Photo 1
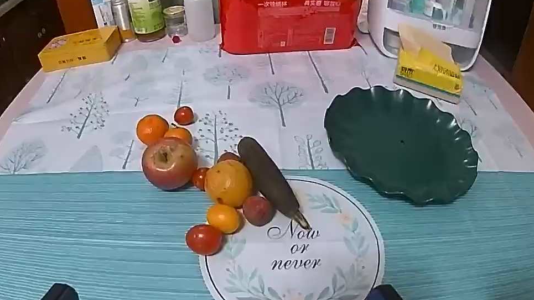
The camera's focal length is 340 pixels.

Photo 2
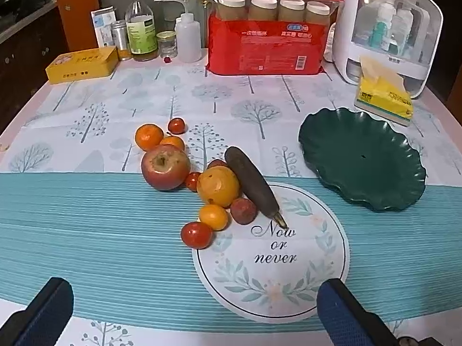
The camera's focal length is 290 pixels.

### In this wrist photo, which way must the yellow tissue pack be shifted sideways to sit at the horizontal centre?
left

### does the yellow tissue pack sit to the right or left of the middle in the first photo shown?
right

